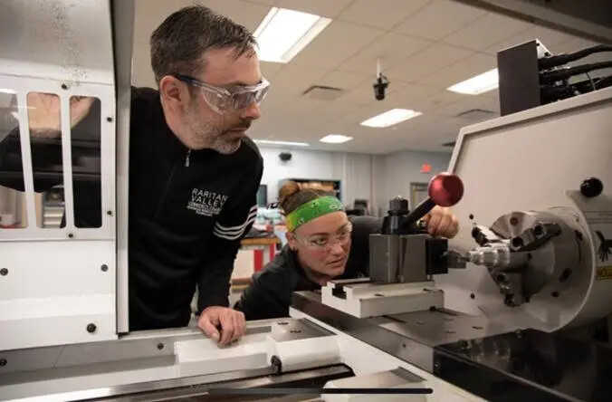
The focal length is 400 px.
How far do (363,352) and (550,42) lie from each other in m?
3.25

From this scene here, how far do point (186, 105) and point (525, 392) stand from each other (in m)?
0.90

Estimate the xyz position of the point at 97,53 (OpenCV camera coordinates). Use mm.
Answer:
(-397, -280, 760)

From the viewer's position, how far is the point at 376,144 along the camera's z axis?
7.65 m

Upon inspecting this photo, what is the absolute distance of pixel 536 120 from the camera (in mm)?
816

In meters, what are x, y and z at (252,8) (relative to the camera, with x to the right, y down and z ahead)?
(-0.36, -1.29, 2.69)

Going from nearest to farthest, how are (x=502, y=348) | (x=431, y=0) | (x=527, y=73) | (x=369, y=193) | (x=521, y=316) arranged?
(x=502, y=348)
(x=521, y=316)
(x=527, y=73)
(x=431, y=0)
(x=369, y=193)

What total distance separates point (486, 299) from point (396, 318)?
0.26 m

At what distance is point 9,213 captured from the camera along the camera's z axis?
76 cm

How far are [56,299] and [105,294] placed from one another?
0.09 m

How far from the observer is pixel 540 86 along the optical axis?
0.91 meters

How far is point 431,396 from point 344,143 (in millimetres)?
7190

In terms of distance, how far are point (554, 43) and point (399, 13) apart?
1291 millimetres

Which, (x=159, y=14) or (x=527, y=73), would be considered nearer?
(x=527, y=73)

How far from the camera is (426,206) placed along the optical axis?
0.68 m

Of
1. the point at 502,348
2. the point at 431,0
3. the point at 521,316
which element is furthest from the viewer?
the point at 431,0

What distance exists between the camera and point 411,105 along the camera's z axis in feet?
16.4

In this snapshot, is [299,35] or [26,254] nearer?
[26,254]

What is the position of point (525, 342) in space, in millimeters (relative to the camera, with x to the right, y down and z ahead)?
(311, 201, 565)

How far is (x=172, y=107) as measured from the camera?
1043 millimetres

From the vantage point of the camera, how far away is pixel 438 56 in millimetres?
3508

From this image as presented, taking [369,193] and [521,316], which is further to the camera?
[369,193]

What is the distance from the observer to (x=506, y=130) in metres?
0.88
